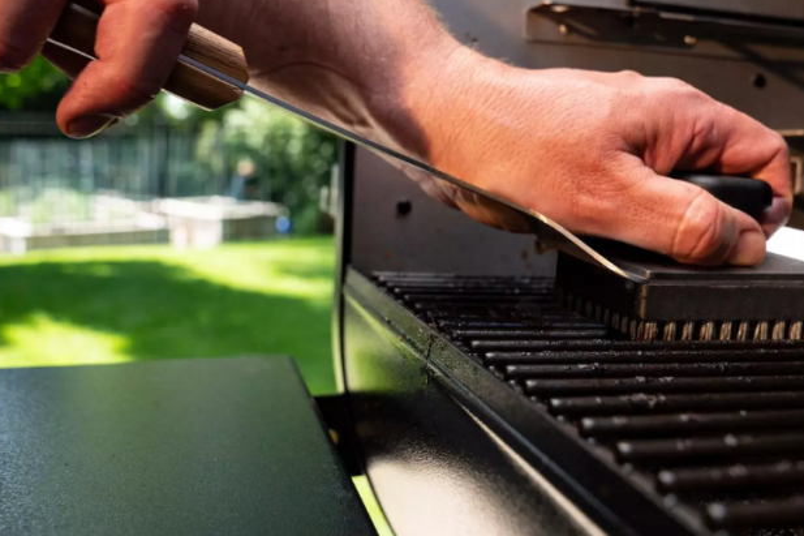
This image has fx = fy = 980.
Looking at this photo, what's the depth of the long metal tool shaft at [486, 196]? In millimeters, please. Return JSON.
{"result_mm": 370}
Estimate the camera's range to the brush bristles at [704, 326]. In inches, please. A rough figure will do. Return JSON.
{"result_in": 13}
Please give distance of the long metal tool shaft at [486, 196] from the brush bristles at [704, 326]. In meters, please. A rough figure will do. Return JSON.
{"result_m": 0.09}
